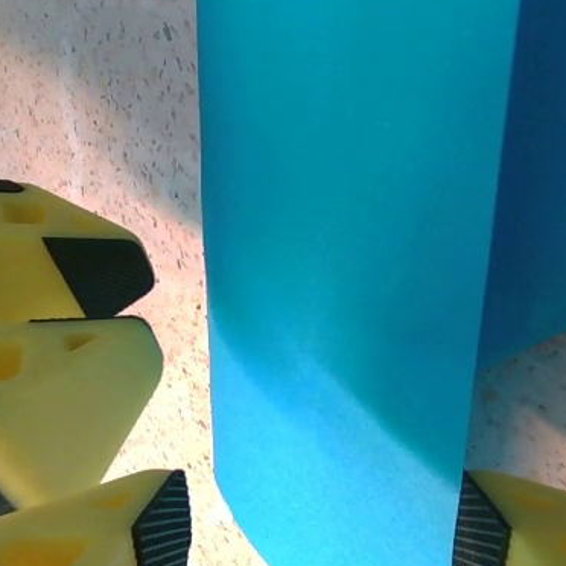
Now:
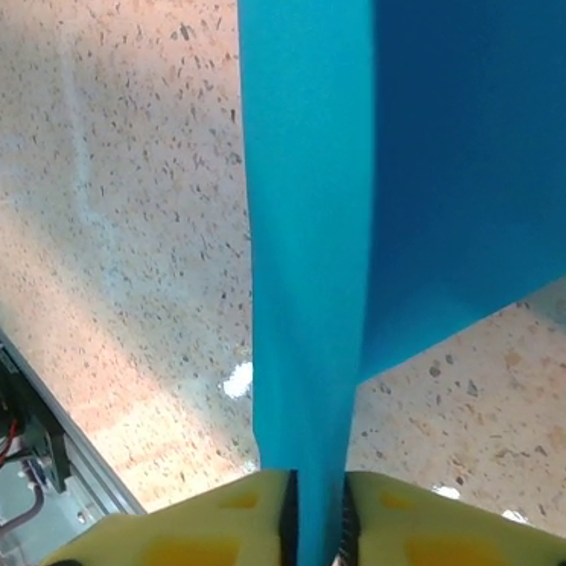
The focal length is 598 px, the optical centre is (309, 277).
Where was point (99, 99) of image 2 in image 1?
[81, 96]
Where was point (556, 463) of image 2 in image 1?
hidden
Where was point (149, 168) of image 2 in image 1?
[129, 170]
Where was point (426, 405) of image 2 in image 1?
hidden
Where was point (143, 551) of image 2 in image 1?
on the gripper
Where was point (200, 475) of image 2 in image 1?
hidden
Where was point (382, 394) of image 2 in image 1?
hidden
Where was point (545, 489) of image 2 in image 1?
hidden
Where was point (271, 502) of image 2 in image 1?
on the gripper
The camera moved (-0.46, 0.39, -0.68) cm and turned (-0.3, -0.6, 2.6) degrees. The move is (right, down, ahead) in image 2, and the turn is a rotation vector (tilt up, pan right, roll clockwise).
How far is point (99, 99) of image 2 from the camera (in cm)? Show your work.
In image 1: (81, 96)
Lens distortion: small
Corrected for the turn = (81, 96) rotated by (0.3, 0.6, -2.6) degrees = (80, 104)
Parallax in x = 80 - 99 = -19 px
Pixels from centre = 80 - 309 = -229 px
Depth = (focal length · move right - pixels from centre · move ahead) / parallax = (598 · (-0.46) - (-229) · (-0.68)) / (-19) = (-275.08 - 155.72) / (-19) = -430.8 / (-19) = 22.7 cm
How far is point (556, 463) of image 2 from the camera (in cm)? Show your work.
In image 1: hidden, so can't triangulate
Depth ≈ 11.7 cm
